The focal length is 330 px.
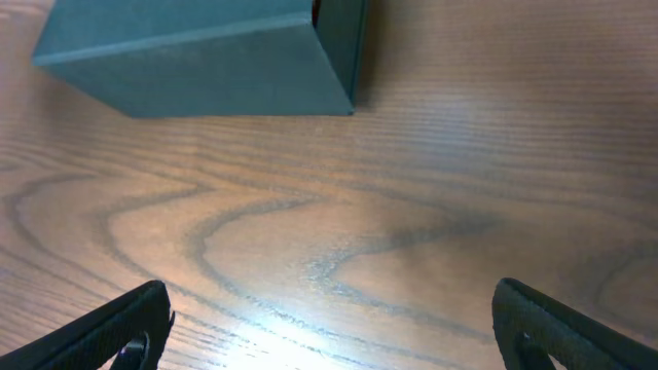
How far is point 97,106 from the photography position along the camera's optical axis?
0.307 m

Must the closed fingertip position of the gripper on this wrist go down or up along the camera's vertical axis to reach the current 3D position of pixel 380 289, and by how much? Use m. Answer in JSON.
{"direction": "down", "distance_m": 0.027}

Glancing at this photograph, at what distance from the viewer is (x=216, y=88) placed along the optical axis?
8.52 inches

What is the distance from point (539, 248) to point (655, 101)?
106 millimetres

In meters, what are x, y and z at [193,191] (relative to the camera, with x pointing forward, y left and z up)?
(0.250, 0.099, -0.006)

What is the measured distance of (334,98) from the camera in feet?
0.680

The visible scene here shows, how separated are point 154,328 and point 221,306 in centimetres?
13.5

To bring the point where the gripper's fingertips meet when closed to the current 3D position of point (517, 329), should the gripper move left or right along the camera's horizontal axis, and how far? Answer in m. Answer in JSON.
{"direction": "right", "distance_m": 0.045}

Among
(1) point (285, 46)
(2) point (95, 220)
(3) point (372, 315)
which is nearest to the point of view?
(1) point (285, 46)

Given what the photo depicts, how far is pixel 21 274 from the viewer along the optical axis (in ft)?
0.892

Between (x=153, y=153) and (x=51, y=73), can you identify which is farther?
(x=153, y=153)

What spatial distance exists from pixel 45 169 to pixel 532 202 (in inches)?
15.36

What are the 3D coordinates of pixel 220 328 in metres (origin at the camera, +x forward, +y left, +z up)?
(0.213, 0.068, -0.093)

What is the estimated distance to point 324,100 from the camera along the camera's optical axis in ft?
0.695

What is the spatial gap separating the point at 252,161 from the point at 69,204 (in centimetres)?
17.2

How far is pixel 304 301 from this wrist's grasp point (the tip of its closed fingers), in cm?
11.6

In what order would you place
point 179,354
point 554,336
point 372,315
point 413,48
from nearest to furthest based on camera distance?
point 554,336
point 372,315
point 179,354
point 413,48

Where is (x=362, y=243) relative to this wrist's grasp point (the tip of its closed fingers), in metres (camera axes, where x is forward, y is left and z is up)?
(0.110, -0.023, -0.002)

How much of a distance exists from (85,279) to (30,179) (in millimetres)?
127

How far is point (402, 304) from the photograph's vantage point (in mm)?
189

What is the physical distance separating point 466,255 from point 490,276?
0.016 metres

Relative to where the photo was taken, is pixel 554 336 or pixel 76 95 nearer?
pixel 554 336

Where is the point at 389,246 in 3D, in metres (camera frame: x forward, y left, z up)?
(0.200, -0.038, -0.038)

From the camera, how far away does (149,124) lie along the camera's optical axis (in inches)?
11.11

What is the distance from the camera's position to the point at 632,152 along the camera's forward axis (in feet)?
0.591

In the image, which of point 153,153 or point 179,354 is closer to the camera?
point 179,354

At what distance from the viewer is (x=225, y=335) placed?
0.211m
